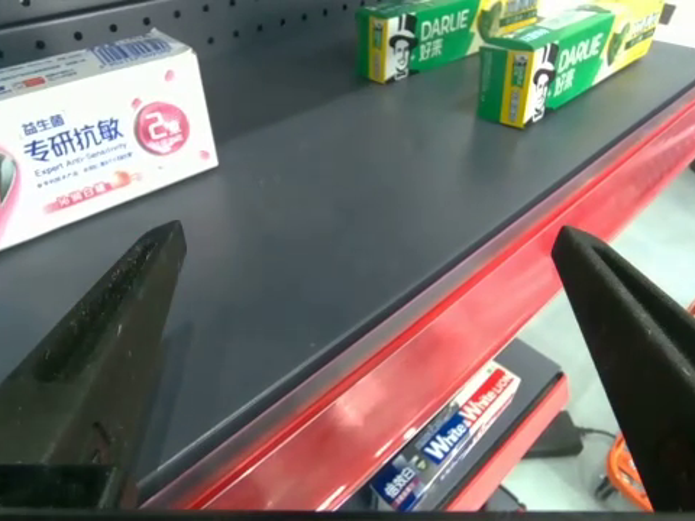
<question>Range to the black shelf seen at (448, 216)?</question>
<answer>0.219m</answer>
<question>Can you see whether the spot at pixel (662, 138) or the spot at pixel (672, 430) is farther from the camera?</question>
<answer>The spot at pixel (662, 138)</answer>
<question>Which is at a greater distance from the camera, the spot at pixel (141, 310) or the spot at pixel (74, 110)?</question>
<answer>The spot at pixel (74, 110)</answer>
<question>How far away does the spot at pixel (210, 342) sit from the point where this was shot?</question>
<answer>0.166m</answer>
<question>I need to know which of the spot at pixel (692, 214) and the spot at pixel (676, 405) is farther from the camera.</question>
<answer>The spot at pixel (692, 214)</answer>
